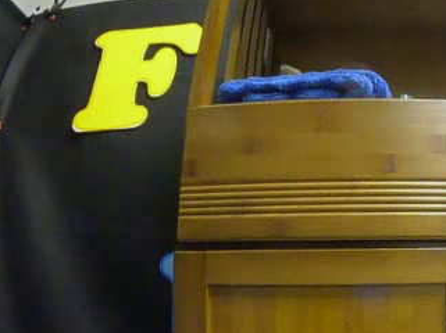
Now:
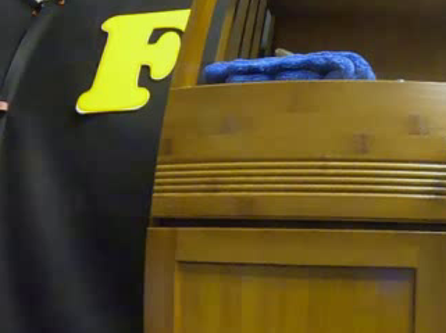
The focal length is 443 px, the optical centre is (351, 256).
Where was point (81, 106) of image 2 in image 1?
[77, 124]
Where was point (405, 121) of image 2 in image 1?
[429, 140]
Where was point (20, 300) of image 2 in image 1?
[21, 323]
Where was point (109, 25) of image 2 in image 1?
[102, 41]
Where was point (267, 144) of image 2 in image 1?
[295, 164]
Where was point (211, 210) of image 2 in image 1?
[241, 232]
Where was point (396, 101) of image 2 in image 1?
[419, 121]
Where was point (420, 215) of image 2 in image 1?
out of view
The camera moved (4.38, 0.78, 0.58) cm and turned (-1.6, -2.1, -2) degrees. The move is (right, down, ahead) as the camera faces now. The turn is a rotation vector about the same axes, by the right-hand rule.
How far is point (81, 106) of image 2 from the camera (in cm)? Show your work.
In image 1: (77, 124)
Lens distortion: too large to triangulate
Depth by eye ≈ 82.3 cm
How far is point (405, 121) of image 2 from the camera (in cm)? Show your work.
In image 1: (429, 140)
Lens distortion: too large to triangulate
Depth by eye ≈ 39.6 cm
